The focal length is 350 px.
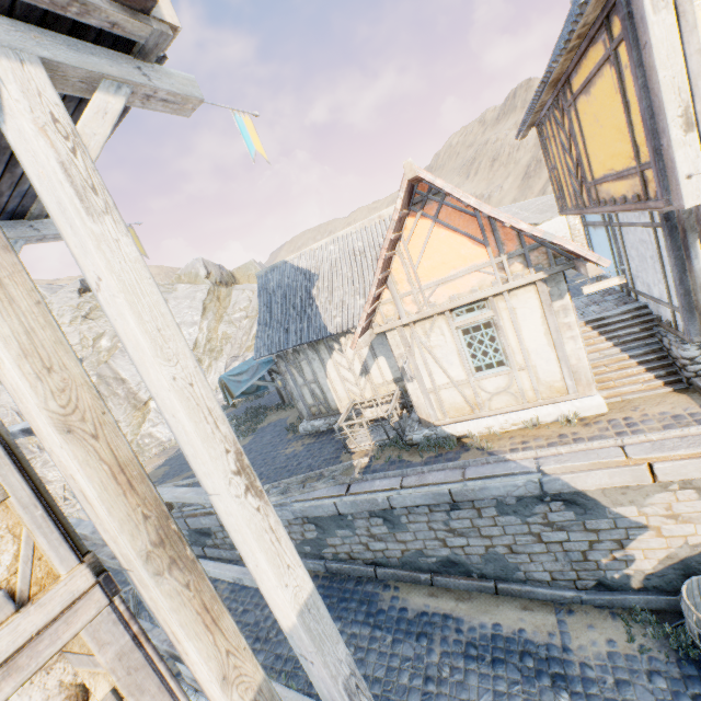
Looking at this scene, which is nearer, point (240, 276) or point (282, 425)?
point (282, 425)

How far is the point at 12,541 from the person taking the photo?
1.64m

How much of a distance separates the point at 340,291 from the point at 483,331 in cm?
555

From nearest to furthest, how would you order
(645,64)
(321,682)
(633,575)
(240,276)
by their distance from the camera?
1. (321,682)
2. (645,64)
3. (633,575)
4. (240,276)

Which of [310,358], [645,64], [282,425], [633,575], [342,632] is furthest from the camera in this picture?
[282,425]

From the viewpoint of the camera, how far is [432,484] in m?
7.64

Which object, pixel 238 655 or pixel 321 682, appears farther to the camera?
pixel 321 682

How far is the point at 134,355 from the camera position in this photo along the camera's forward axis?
225cm

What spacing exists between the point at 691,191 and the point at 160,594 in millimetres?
7269

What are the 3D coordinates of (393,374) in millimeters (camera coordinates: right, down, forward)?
(1462, 796, 11844)

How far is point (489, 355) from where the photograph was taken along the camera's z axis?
8.28 metres

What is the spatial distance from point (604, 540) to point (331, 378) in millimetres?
8574

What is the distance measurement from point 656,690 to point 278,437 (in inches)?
470

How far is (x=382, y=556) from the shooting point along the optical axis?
348 inches

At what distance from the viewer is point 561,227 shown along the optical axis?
79.3 feet

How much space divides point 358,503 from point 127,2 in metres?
8.64

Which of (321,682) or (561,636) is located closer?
(321,682)

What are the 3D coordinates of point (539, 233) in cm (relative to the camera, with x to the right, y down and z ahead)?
(336, -207, 623)

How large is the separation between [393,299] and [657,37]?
5.56 metres

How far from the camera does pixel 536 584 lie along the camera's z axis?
7645mm

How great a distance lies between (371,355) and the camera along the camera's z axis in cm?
1188

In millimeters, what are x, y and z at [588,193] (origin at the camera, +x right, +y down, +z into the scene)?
(5645, -3724, 8305)

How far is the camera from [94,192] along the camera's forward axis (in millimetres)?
2090
